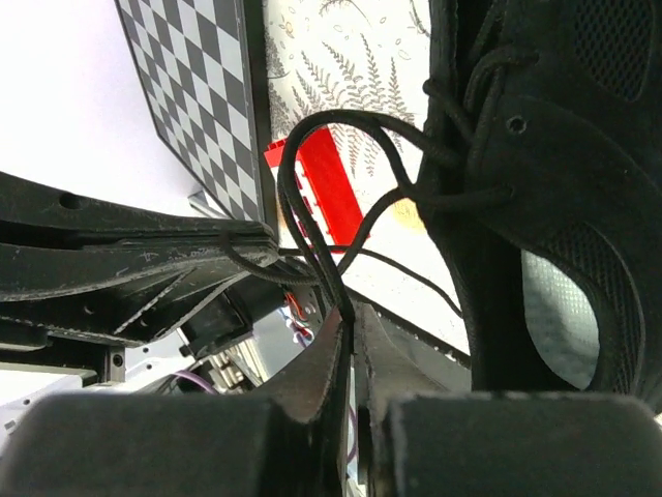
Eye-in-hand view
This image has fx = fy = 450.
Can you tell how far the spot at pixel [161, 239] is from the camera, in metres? About 0.187 metres.
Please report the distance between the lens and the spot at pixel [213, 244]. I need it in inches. About 7.5 inches.
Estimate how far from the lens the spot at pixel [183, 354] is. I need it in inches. About 19.6 inches.
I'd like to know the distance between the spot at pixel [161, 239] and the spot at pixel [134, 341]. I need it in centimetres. About 5.8 centimetres.
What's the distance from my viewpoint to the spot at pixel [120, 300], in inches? About 8.0 inches.
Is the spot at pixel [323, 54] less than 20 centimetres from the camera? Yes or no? No.
